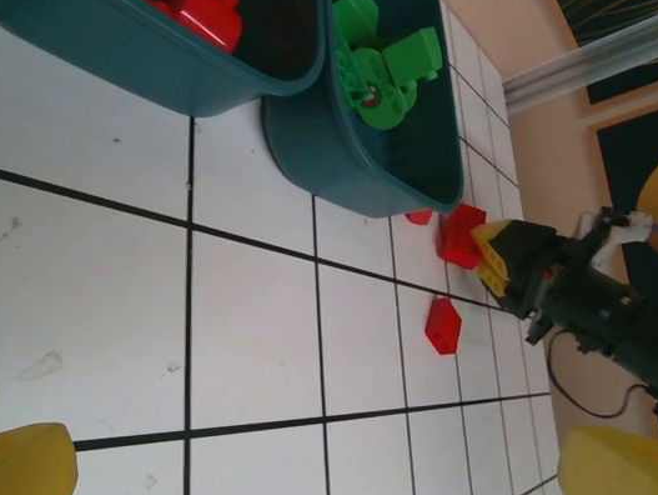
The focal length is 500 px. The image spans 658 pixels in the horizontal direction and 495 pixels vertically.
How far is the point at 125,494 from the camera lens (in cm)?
18.9

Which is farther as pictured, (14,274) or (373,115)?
(373,115)

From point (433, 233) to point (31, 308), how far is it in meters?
0.367

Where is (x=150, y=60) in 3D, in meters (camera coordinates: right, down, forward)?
(-0.073, -0.076, 0.200)

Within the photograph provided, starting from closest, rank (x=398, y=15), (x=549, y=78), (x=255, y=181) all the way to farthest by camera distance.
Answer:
(x=255, y=181)
(x=398, y=15)
(x=549, y=78)

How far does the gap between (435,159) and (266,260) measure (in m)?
0.176

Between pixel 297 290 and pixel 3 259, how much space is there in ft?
0.533

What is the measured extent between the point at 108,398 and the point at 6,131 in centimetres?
11.1

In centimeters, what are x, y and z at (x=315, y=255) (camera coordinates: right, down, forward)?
(-0.9, 0.6, 32.2)

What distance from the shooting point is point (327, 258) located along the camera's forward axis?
0.332m

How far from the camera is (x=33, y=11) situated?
0.177m

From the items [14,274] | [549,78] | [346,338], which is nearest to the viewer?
[14,274]

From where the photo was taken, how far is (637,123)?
730mm

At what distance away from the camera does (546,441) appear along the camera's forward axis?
611 mm

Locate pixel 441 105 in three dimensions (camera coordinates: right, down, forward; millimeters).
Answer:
(89, -112, 399)

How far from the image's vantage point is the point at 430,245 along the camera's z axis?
46.5 centimetres

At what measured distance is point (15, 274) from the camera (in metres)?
0.176

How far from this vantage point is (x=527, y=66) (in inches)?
31.56

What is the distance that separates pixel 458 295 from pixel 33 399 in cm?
39.7

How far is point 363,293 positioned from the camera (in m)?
0.358

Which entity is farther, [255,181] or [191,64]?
[255,181]

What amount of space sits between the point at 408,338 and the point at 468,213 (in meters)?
0.156

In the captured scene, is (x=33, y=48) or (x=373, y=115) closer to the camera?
(x=33, y=48)
